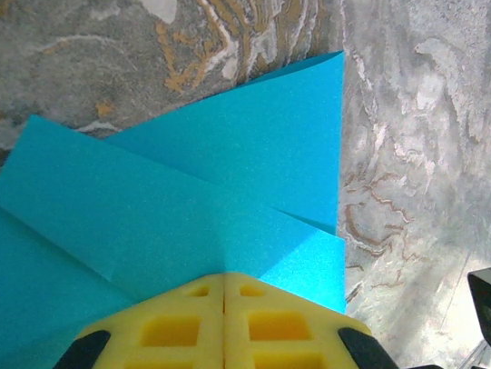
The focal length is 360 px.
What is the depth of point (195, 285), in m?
0.082
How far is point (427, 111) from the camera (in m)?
0.146
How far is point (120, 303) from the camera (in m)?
0.074
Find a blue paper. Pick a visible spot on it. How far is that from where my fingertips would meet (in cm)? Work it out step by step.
Where the fingertips would meet: pixel (220, 292), depth ≈ 9.3 cm
Blue paper: pixel (152, 226), depth ≈ 7.2 cm
Ahead = object depth - fingertip depth = 7.2 - 9.3 = -2.1 cm
Right of the fingertips ≈ -1.4 cm
Down from the fingertips ≈ -2.1 cm
Distance = √(ahead² + right² + down²) = √((-2.1)² + (-1.4)² + (-2.1)²) = 3.3 cm
